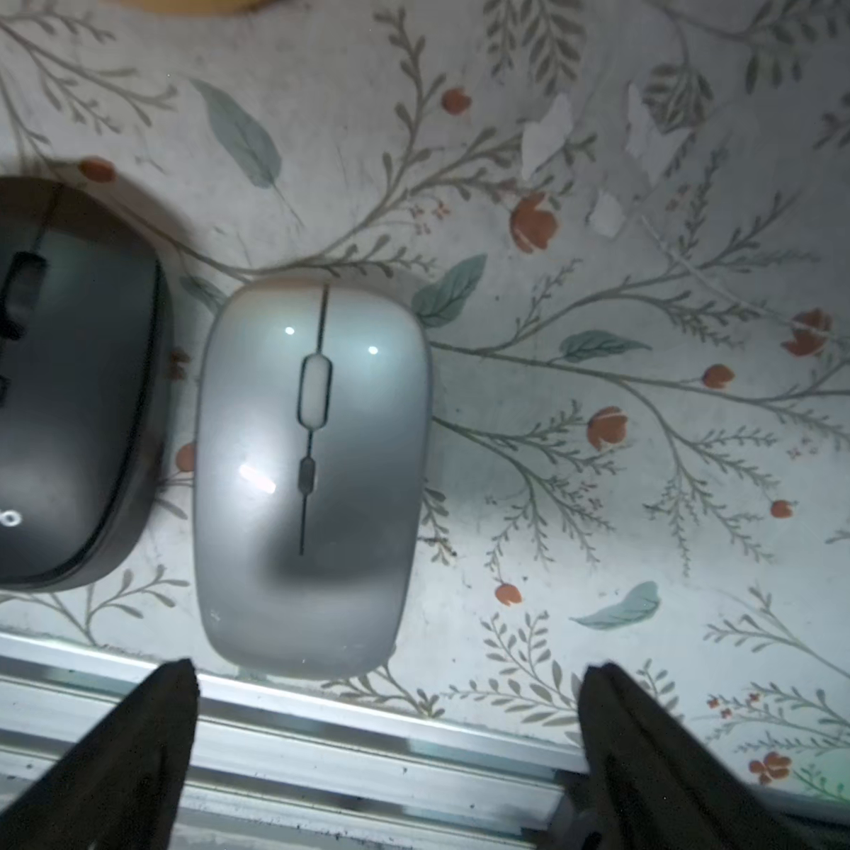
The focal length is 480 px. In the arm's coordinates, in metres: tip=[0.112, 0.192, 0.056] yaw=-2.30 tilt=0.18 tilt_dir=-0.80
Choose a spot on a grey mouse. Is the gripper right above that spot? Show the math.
Grey mouse: pixel (313, 394)
Going straight down, the gripper lands at: (396, 578)
Gap right in the image ≈ -0.020 m
Gap up in the image ≈ 0.048 m
Image right, in the arm's axes = (cos(yaw), sin(yaw)) = (cos(-2.30), sin(-2.30)) = (-0.666, -0.746)
Image up, in the arm's axes = (-sin(yaw), cos(yaw)) = (0.746, -0.666)
Move = gap right · image right + gap up · image up = -0.020 · (-0.666, -0.746) + 0.048 · (0.746, -0.666) = (0.049, -0.017) m
New position = tip + move = (0.112, 0.192) + (0.049, -0.017) = (0.161, 0.175) m
Distance to move = √(0.049² + (-0.017)²) = 0.052 m
Lined up (within 0.02 m)? 0.052 ≥ 0.02, so no
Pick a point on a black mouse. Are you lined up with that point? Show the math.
Black mouse: pixel (20, 394)
Going straight down, the gripper lands at: (396, 578)
Gap right in the image ≈ -0.086 m
Gap up in the image ≈ 0.048 m
Image right, in the arm's axes = (cos(yaw), sin(yaw)) = (cos(-2.30), sin(-2.30)) = (-0.666, -0.746)
Image up, in the arm's axes = (-sin(yaw), cos(yaw)) = (0.746, -0.666)
Move = gap right · image right + gap up · image up = -0.086 · (-0.666, -0.746) + 0.048 · (0.746, -0.666) = (0.093, 0.032) m
New position = tip + move = (0.112, 0.192) + (0.093, 0.032) = (0.205, 0.224) m
Distance to move = √(0.093² + 0.032²) = 0.098 m
Lined up (within 0.02 m)? 0.098 ≥ 0.02, so no
